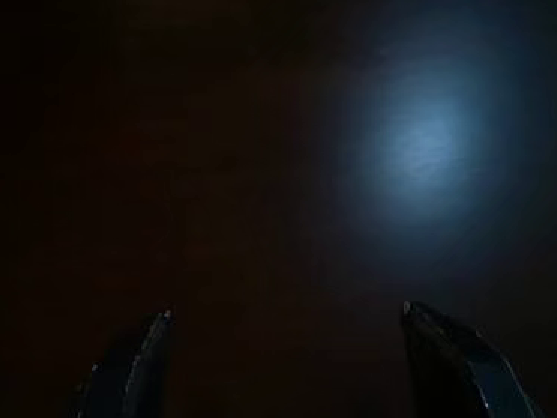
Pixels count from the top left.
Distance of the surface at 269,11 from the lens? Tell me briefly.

The camera sees the surface at 269,11 at a depth of 35.4 centimeters.

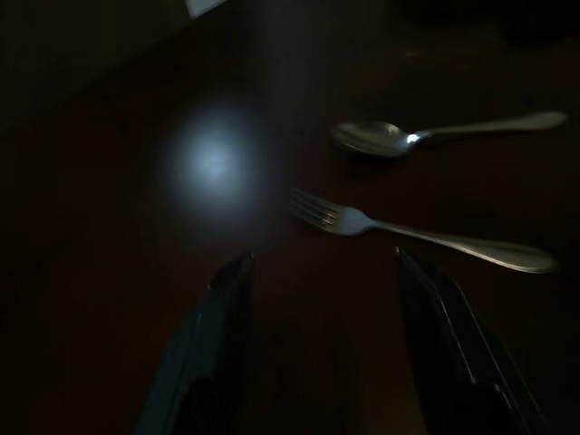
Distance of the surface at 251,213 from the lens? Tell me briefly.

The camera sees the surface at 251,213 at a depth of 26.8 centimeters.

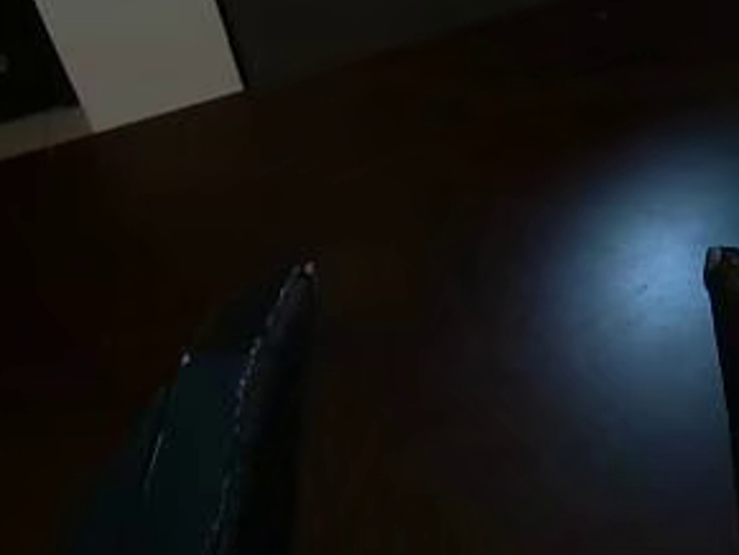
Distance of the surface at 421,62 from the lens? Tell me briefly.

The camera sees the surface at 421,62 at a depth of 46.6 centimeters.

